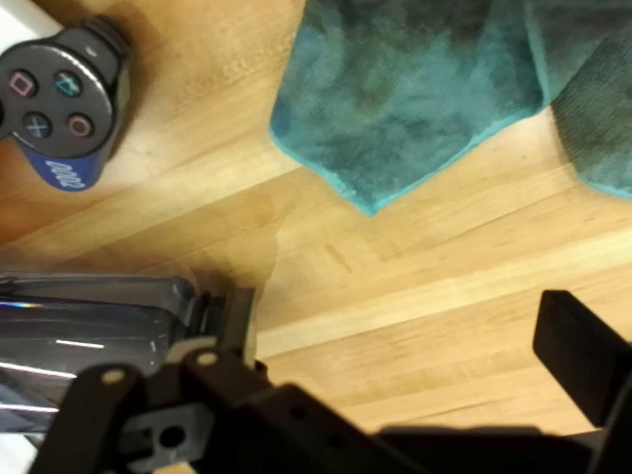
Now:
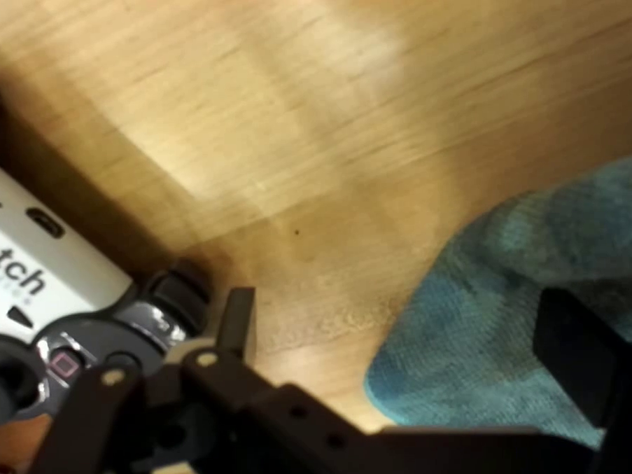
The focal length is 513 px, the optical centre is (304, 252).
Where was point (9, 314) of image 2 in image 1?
out of view
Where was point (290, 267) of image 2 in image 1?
[192, 18]
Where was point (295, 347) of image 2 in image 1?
[205, 96]
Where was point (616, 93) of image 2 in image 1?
out of view
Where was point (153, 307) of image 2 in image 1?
[86, 34]
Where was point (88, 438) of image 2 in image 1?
on the gripper
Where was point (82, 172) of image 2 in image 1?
out of view
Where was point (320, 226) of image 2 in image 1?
out of view
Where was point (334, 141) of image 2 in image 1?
out of view
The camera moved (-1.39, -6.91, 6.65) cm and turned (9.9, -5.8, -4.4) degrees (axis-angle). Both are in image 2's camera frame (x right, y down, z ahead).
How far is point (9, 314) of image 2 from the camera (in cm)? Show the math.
In image 1: out of view, so can't triangulate
Estimated depth ≈ 14.8 cm
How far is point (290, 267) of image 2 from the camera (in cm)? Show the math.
In image 1: (192, 18)
Lens distortion: small
Without the rotation = (192, 18) rotated by (-9.9, 5.8, 4.4) degrees = (264, 115)
Disparity in y = 115 − 267 = -152 px
Pixels from centre = 115 − 252 = -137 px
Depth = (focal length × move down − pixels from centre × move ahead) ÷ disparity = (513 × (-6.91) − (-137) × 6.65) ÷ (-152) = (-3544.83 − (-911.05)) ÷ (-152) = -2633.78 ÷ (-152) = 17.3 cm
